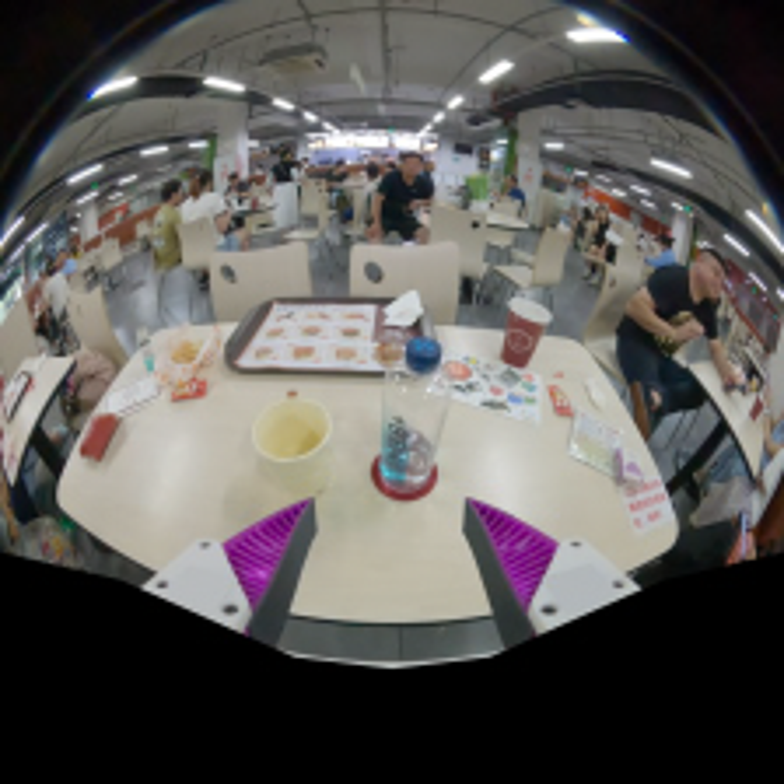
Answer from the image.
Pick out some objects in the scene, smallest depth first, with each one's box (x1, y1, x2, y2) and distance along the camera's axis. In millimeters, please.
- clear plastic bottle: [378, 340, 452, 497], 261 mm
- colorful printed paper sheet: [570, 410, 623, 480], 451 mm
- red ketchup packet: [172, 378, 206, 402], 492 mm
- clear plastic bottle: [136, 326, 154, 374], 498 mm
- red paper cup: [500, 298, 553, 368], 524 mm
- colorful printed paper sheet: [444, 354, 542, 424], 542 mm
- colorful printed paper sheet: [238, 304, 382, 371], 628 mm
- brown serving tray: [224, 298, 434, 378], 649 mm
- crumpled white napkin: [385, 290, 424, 326], 685 mm
- beige chair: [210, 242, 312, 322], 837 mm
- beige chair: [350, 242, 462, 326], 863 mm
- beige chair: [430, 206, 486, 301], 1605 mm
- beige chair: [494, 228, 570, 308], 1636 mm
- beige chair: [178, 217, 217, 270], 1706 mm

